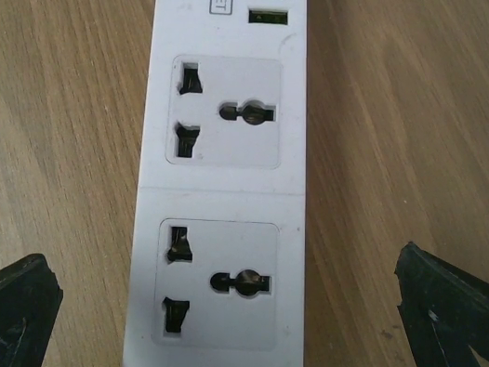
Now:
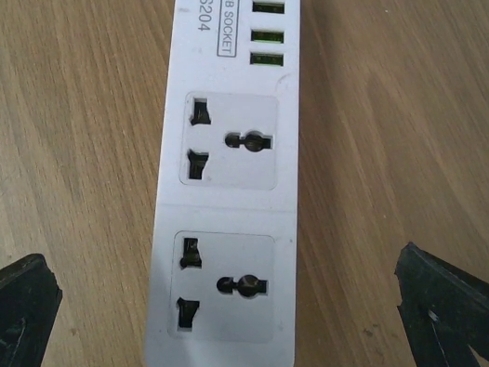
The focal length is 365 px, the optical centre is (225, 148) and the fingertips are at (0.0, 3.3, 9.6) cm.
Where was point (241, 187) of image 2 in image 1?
[239, 167]
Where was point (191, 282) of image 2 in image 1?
[180, 279]
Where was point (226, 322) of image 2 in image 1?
[221, 326]
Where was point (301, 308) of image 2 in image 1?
[310, 308]
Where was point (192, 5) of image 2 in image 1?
out of view
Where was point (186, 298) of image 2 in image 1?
[174, 298]
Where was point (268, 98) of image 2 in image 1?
[270, 61]
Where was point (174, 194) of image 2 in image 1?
[159, 175]
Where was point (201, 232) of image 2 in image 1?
[191, 220]
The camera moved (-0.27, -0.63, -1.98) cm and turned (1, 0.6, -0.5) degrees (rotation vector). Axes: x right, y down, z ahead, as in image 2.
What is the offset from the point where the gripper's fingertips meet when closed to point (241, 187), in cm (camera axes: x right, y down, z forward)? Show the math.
Same point in image 1: (239, 167)
Lens distortion: small
With the camera's turn undone = (239, 167) rotated by (-1, -0.6, 0.5) degrees = (235, 173)
Parallax in y = 173 - 187 = -14 px
Pixels from centre = 173 - 148 = 25 px
Depth = (focal length × move down - pixels from centre × move ahead) / parallax = (365 × (-0.63) - 25 × (-1.98)) / (-14) = (-229.95 - (-49.5)) / (-14) = -180.45 / (-14) = 12.9 cm
Right of the camera = (x - centre x) × depth / focal length = (241 - 225) × 12.9 / 365 = 0.6 cm
Down from the camera = (y - centre y) × depth / focal length = (187 - 148) × 12.9 / 365 = 1.4 cm
Offset = (right, down, depth) - fingertips = (0.6, 1.4, 12.9) - (0.0, 3.3, 9.6) = (0.6, -1.9, 3.3) cm
Between the fingers? no
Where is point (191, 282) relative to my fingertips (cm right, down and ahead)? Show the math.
Same point in image 1: (180, 279)
Lens distortion: small
With the camera's turn undone = (180, 279) rotated by (-1, -0.6, 0.5) degrees = (175, 286)
Parallax in x = 175 - 191 = -16 px
Pixels from centre = 175 - 225 = -50 px
Depth = (focal length × move right - pixels from centre × move ahead) / parallax = (365 × (-0.27) - (-50) × (-1.98)) / (-16) = (-98.55 - 99) / (-16) = -197.55 / (-16) = 12.3 cm
Right of the camera = (x - centre x) × depth / focal length = (191 - 225) × 12.3 / 365 = -1.1 cm
Down from the camera = (y - centre y) × depth / focal length = (282 - 148) × 12.3 / 365 = 4.5 cm
Offset = (right, down, depth) - fingertips = (-1.1, 4.5, 12.3) - (0.0, 3.3, 9.6) = (-1.1, 1.2, 2.7) cm
Between the fingers? no
